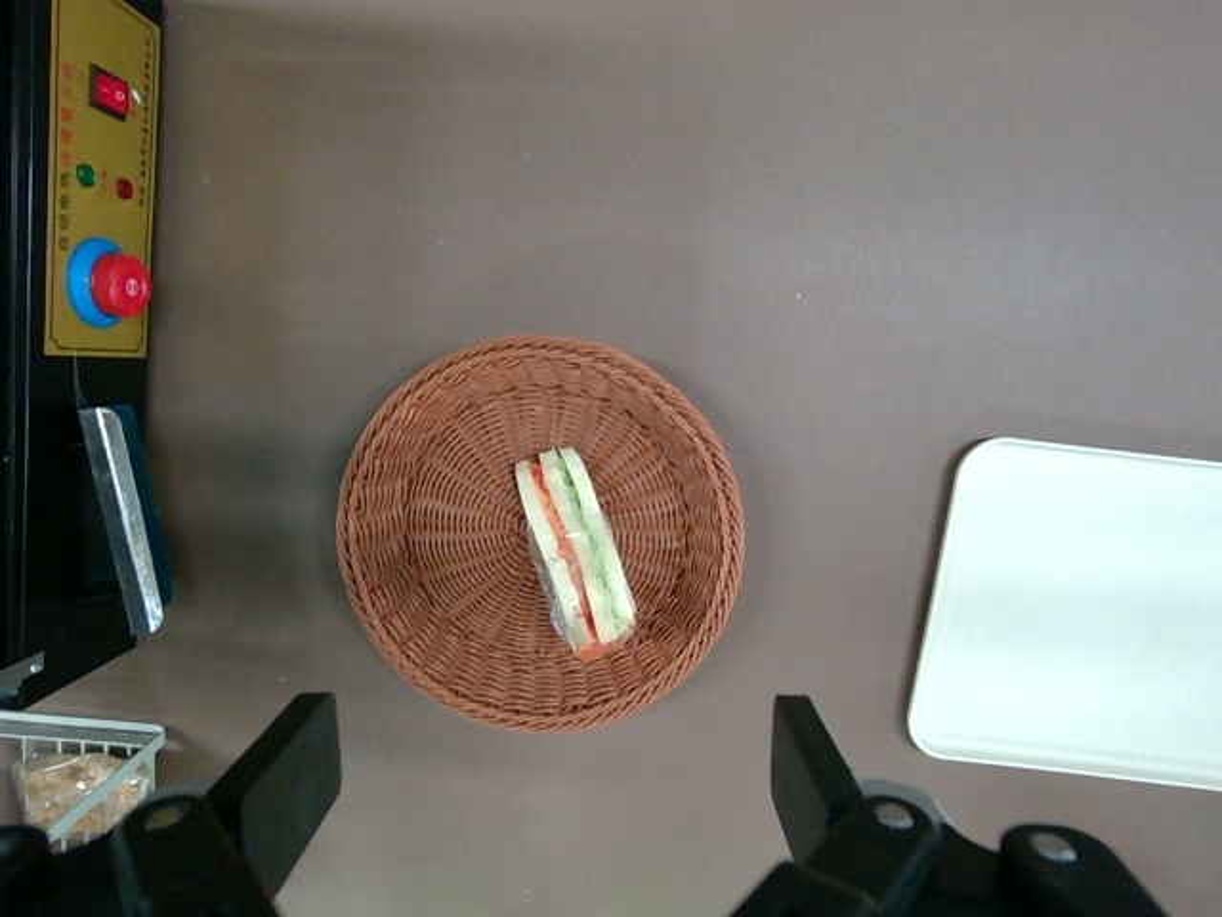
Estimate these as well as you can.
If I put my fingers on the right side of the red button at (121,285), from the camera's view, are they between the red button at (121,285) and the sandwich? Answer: yes
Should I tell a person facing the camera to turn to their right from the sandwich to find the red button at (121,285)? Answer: yes
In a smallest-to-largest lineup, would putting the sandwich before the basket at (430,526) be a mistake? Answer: no
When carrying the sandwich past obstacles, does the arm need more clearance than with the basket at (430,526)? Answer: no
